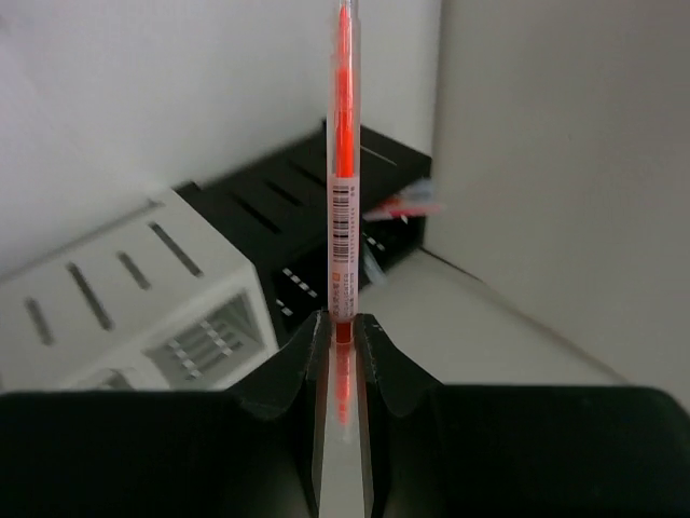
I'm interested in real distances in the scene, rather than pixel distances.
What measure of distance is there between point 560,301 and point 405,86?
0.36 metres

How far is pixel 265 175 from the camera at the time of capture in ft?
1.24

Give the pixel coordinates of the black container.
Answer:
[320,205]

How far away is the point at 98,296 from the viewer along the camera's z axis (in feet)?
0.93

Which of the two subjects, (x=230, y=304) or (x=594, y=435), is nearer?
(x=594, y=435)

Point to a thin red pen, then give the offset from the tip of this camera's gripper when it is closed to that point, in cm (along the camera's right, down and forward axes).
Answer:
[343,162], offset (0.1, -4.9, -2.2)

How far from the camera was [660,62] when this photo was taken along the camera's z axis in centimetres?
35.3

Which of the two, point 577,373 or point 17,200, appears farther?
point 577,373

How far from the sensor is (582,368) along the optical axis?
1.896 ft

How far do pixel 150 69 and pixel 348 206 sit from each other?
24.6 cm

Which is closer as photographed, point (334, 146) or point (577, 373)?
point (334, 146)

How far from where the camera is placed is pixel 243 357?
0.34m

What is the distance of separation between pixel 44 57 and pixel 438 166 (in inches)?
19.17

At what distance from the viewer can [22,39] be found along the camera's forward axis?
24.6cm

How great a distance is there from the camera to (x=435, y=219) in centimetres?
69.6

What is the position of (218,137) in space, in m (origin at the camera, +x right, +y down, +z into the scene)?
(-0.105, -0.102, 0.362)

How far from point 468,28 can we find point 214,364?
0.44 metres

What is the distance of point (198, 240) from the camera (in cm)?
31.3

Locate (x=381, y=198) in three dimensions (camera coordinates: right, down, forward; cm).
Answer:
(3.3, -4.9, 35.0)
